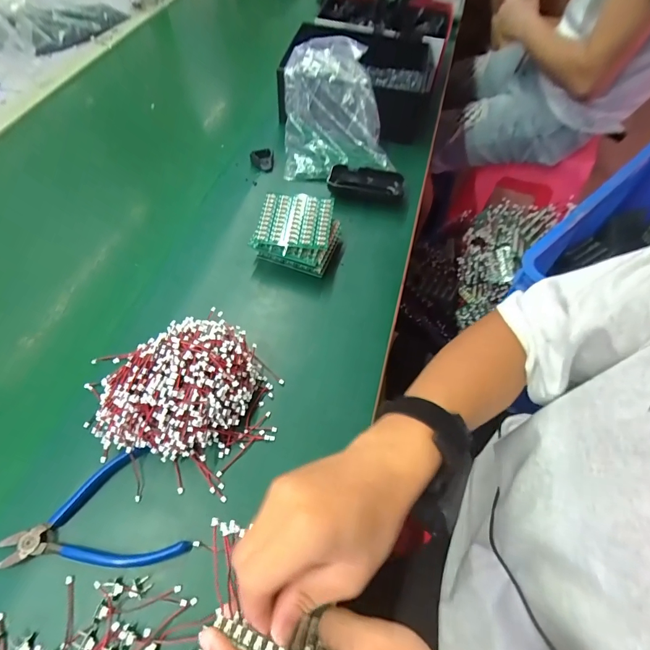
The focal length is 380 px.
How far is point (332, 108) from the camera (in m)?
0.515
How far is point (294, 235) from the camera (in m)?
0.454
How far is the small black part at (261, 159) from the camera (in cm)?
58.8
